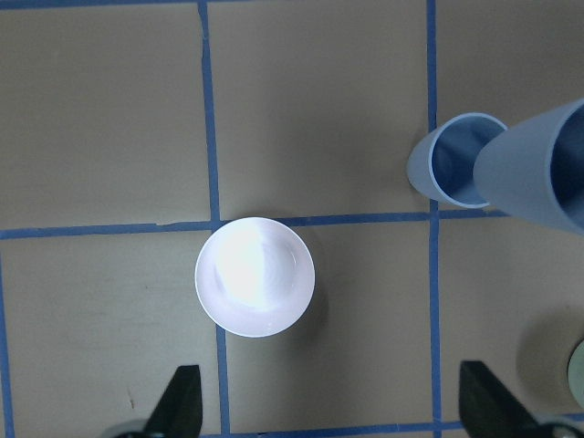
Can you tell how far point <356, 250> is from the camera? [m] 0.470 m
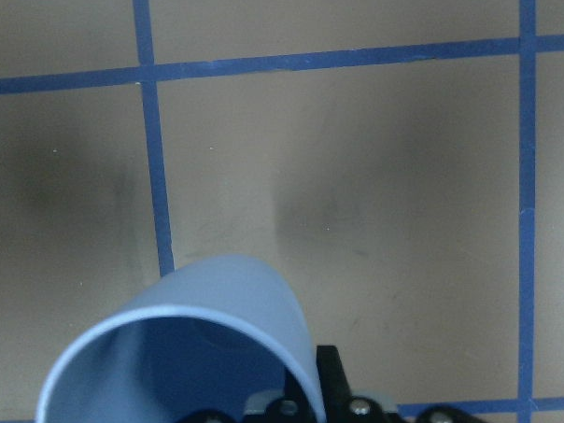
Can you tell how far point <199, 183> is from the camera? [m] 0.282 m
